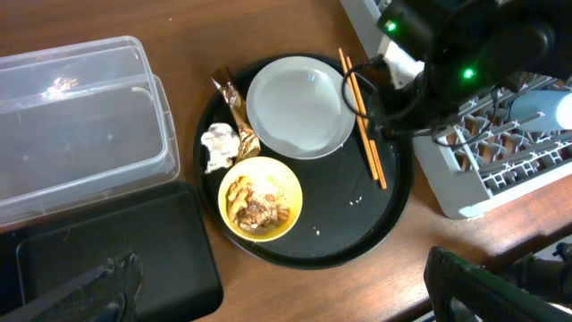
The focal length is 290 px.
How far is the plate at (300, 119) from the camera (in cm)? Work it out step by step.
Actual size ≈ 18.6 cm
Opposite edges: (282, 58), (315, 158)
Size in pixels = √((315 - 282)² + (158 - 58)²) = 105 px
Distance from the camera = focal length · actual size / size in pixels = 290 · 18.6 / 105 = 51.4 cm
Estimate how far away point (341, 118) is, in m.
0.51
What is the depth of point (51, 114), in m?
0.46
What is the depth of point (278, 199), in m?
0.45
